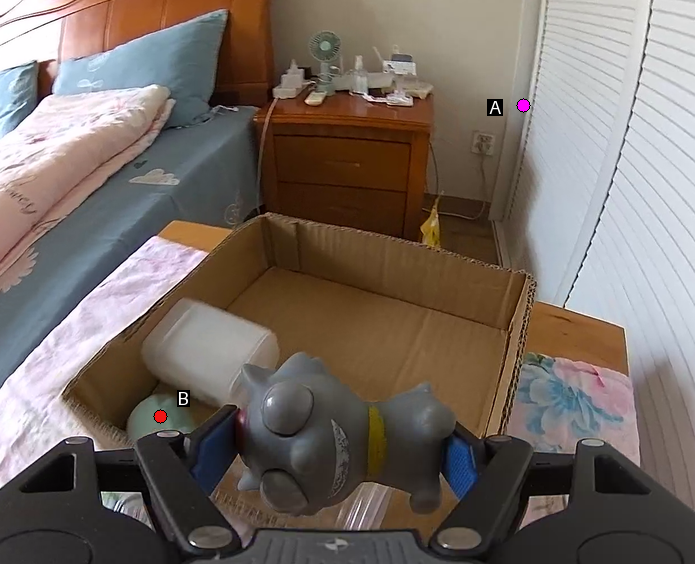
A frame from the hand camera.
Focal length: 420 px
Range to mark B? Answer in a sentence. The estimated depth of mark B from the camera is 25.7 cm.
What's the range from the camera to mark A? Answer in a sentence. Looking through the camera, mark A is about 125.4 cm away.
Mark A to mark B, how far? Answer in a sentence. As the crow flies, mark A to mark B is 141.6 cm.
